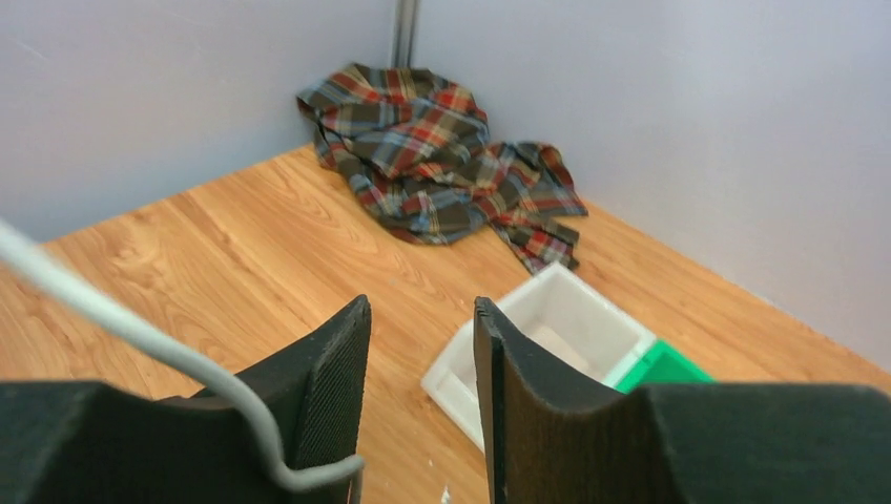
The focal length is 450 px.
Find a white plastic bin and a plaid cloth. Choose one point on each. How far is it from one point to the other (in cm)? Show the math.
White plastic bin: at (558, 310), depth ~ 47.7 cm
Plaid cloth: at (440, 183), depth ~ 62.4 cm
Difference in the image plane ~ 19.9 cm
Depth difference = 62.4 - 47.7 = 14.7 cm
Total distance = sqrt(difference in the image plane**2 + depth difference**2) = sqrt(19.9**2 + 14.7**2) = 24.7 cm
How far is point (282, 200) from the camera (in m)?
0.590
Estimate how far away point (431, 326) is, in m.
0.481
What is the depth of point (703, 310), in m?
0.564
